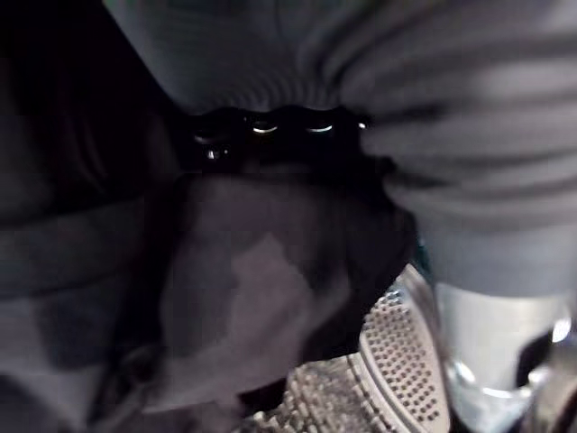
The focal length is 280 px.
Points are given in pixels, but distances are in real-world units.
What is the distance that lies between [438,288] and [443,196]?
2.9cm

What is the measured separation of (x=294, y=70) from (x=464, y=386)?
0.103m

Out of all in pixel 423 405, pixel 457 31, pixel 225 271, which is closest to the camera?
pixel 457 31

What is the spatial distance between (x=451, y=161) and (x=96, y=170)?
0.091 meters

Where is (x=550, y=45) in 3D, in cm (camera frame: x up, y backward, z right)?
(3.1, -4.6, 4.2)

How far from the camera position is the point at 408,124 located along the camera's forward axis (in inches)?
2.39

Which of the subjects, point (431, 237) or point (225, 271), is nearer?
point (431, 237)

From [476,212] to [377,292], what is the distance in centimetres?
6.8

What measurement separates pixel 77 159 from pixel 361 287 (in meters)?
0.112

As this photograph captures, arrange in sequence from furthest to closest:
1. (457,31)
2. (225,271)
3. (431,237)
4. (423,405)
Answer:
1. (423,405)
2. (225,271)
3. (431,237)
4. (457,31)

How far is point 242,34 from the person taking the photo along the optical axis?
61mm

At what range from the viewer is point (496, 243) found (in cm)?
6.2

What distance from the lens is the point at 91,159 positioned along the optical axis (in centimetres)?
7.9

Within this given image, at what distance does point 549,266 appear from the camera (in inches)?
2.45

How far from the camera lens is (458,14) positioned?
4.6cm

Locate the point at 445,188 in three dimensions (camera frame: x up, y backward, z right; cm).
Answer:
(0.9, -6.2, 3.3)

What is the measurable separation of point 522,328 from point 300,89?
8.0 centimetres

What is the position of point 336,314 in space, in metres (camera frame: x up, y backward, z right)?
(-0.033, -0.112, 0.017)

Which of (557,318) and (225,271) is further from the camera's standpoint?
(225,271)

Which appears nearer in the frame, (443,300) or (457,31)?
(457,31)

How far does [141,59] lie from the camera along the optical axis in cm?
8.1

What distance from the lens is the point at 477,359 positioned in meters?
0.081

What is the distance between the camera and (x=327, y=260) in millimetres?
107
